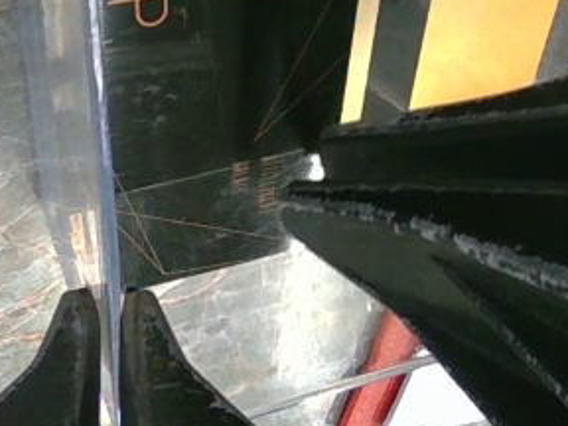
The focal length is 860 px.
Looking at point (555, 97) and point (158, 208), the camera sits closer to point (555, 97).
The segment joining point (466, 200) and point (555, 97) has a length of 0.020 m.
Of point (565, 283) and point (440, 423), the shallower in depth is point (565, 283).
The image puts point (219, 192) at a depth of 0.163 m.
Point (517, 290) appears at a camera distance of 0.125 m.
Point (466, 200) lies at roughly 0.124 m from the camera.
